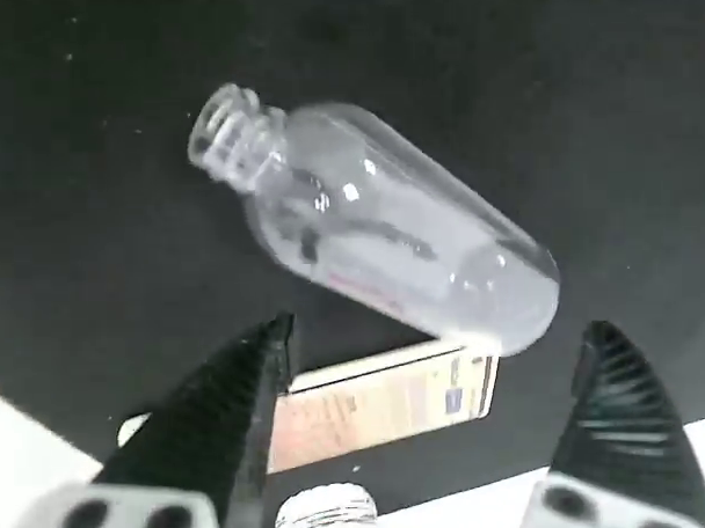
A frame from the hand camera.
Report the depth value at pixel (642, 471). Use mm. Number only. 83
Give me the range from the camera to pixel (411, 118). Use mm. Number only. 142
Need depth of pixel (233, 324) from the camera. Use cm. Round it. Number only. 19
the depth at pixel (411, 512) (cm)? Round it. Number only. 36
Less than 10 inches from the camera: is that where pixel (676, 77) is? Yes
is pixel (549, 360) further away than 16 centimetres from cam Yes
